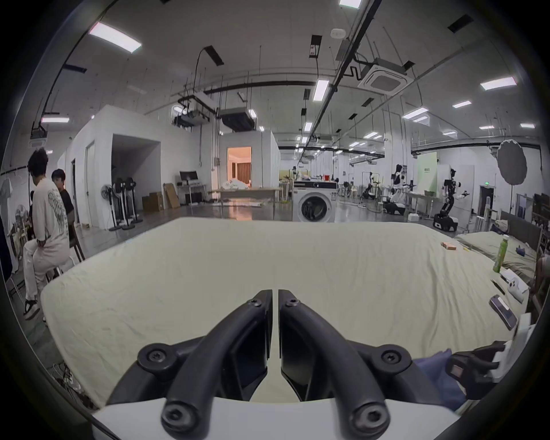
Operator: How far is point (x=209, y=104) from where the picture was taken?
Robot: 3.96 m
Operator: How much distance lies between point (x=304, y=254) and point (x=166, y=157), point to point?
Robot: 5.88 m
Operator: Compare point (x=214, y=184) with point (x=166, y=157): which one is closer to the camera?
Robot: Point (x=166, y=157)
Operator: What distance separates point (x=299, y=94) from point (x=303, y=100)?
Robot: 0.66 m
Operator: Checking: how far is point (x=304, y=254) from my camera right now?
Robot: 0.60 m
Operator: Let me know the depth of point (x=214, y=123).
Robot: 5.73 m
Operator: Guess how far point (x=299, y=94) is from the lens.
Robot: 6.24 m
